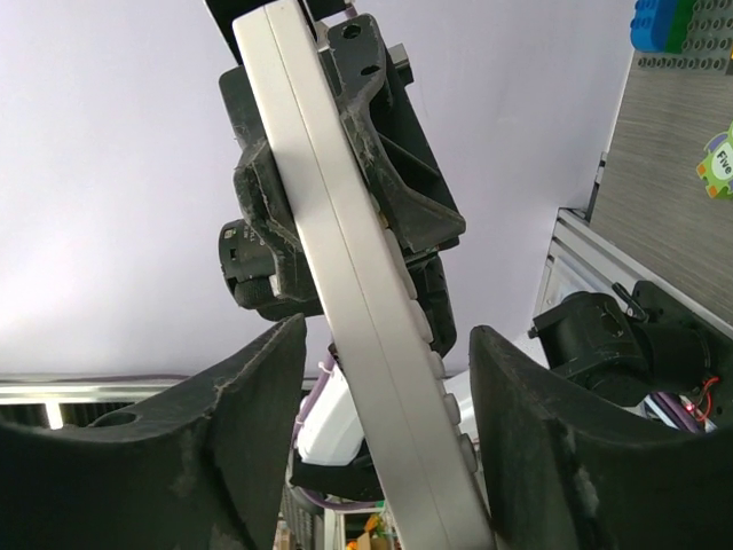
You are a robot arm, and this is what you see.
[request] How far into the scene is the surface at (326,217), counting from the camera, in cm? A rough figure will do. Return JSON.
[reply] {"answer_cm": 12}
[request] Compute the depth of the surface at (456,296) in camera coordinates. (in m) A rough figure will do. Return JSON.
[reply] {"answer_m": 0.75}
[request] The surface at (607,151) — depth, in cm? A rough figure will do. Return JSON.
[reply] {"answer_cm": 59}
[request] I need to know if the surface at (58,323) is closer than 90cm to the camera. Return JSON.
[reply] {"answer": true}
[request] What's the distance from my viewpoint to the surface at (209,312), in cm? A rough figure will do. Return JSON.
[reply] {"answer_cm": 72}
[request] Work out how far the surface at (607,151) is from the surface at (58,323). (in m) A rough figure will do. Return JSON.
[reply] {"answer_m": 0.76}
